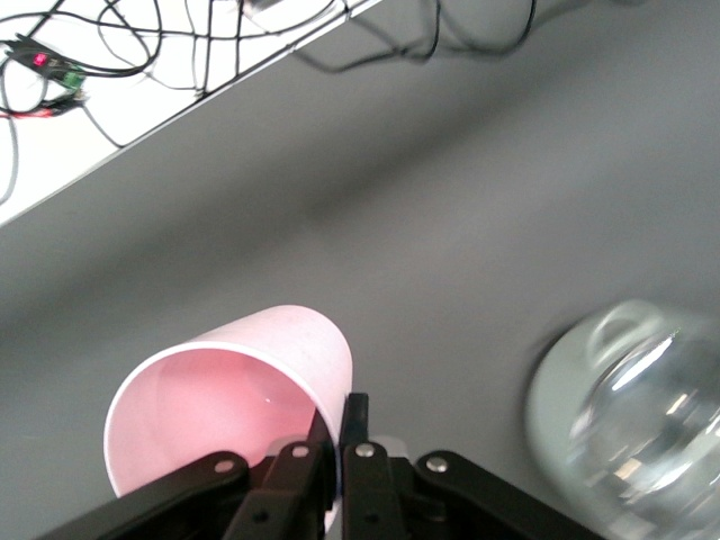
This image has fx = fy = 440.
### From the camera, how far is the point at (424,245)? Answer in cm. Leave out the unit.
54.1

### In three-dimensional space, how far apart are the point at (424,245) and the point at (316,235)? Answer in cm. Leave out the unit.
13.4

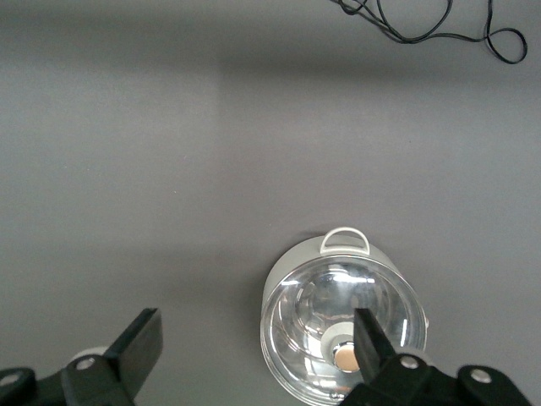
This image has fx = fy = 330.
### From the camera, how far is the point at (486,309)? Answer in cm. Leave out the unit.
59.5

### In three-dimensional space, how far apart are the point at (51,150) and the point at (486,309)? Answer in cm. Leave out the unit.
84.3

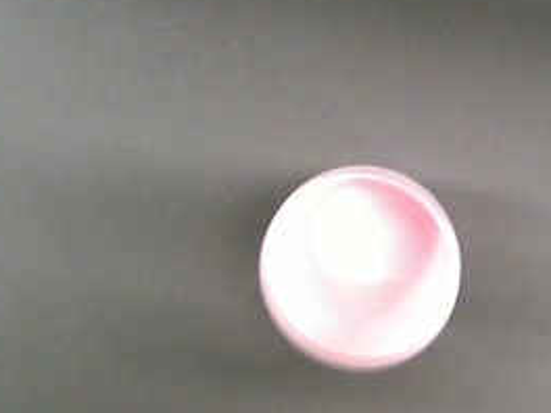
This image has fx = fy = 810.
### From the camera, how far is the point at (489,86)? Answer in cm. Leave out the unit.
36.9

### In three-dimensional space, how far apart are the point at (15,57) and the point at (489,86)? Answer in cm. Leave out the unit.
22.6

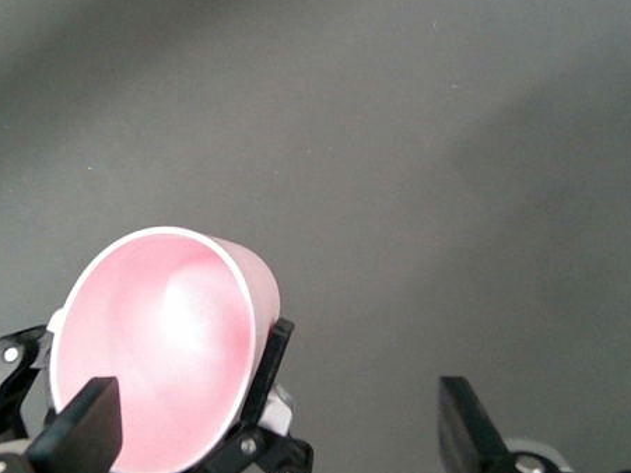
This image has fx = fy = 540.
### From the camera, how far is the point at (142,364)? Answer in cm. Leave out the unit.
24.9

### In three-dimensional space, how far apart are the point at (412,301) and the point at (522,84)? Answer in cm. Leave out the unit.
25.8

